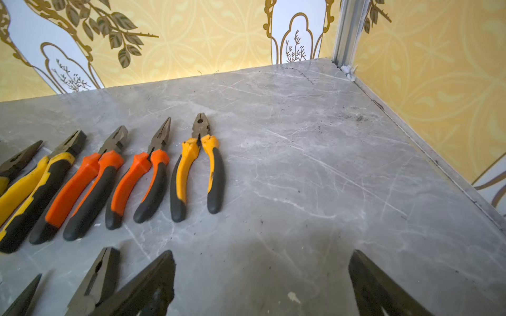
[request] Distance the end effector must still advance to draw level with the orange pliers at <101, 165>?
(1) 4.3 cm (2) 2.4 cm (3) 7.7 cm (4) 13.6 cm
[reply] (4) 13.6 cm
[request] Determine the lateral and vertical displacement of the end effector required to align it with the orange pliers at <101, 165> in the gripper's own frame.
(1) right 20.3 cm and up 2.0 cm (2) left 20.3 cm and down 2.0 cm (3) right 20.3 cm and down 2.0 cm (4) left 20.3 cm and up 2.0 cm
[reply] (2) left 20.3 cm and down 2.0 cm
